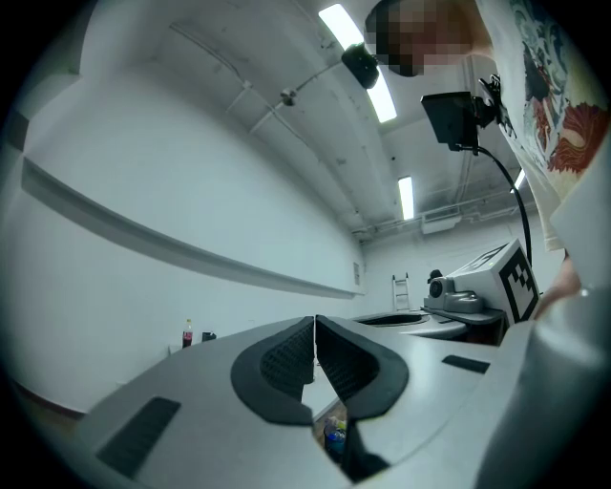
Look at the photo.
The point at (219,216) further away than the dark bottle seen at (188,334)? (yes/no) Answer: yes
